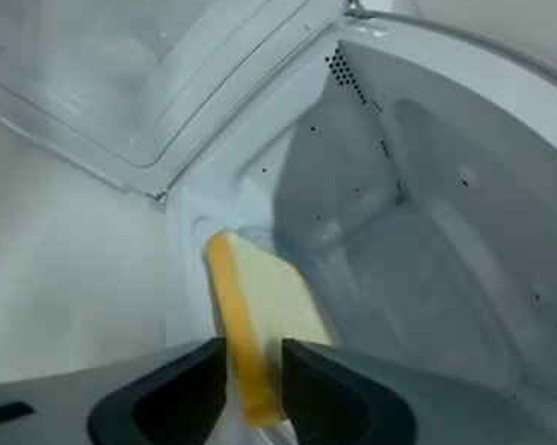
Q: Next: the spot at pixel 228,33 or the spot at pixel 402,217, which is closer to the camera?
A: The spot at pixel 228,33 is the nearer one.
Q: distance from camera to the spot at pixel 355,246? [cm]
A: Close to 35.2 cm.
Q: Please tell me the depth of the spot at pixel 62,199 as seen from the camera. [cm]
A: 13.7 cm or so.
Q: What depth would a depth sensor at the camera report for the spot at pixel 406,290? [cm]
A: Depth: 29.6 cm.
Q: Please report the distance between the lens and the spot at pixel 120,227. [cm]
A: Estimated at 17.3 cm.
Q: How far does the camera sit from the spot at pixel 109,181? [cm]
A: The depth is 17.6 cm.
